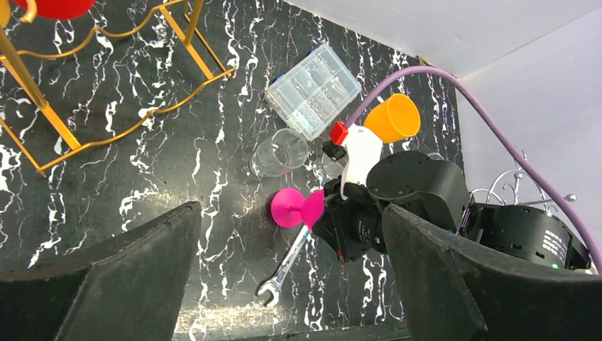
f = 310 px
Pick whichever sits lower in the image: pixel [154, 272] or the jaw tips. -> pixel [154, 272]
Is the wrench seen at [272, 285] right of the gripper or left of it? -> left
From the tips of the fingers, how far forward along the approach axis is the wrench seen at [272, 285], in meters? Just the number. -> 0.115
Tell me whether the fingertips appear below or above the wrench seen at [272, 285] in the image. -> above
